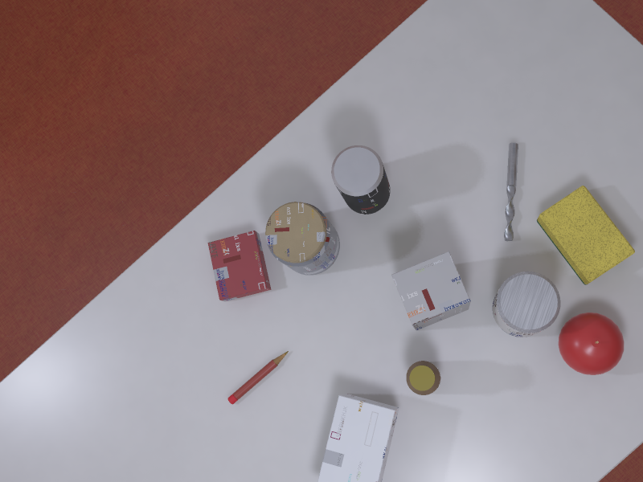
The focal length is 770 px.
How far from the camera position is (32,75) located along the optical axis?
77.73 inches

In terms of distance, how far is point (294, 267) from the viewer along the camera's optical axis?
1.005 m

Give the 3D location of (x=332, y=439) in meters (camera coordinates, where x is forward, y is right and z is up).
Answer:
(0.962, 0.013, -0.247)

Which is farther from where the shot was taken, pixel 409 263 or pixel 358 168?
pixel 409 263

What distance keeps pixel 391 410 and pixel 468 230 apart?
27.0 centimetres

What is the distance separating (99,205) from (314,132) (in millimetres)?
937

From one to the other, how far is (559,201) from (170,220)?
107.4 cm

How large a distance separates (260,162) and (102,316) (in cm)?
31.8

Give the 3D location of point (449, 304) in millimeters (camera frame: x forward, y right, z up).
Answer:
(920, 152, -76)

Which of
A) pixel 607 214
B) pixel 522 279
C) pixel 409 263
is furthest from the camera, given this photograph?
pixel 409 263

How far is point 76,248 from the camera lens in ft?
6.151

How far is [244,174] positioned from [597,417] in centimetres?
57.9

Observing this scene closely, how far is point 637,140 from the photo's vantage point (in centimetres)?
103.9

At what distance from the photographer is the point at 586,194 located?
100.0cm

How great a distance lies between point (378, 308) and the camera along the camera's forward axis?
1.057m

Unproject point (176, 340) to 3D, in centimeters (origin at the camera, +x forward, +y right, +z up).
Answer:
(109.6, -20.5, -14.0)

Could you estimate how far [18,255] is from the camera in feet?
6.222

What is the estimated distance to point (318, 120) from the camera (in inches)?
43.96

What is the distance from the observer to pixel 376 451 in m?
0.951

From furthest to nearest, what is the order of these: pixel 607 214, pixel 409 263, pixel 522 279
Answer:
pixel 409 263 > pixel 607 214 > pixel 522 279

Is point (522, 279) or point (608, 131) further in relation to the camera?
point (608, 131)

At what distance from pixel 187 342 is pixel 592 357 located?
540 mm

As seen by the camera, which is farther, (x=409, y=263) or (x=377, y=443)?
(x=409, y=263)
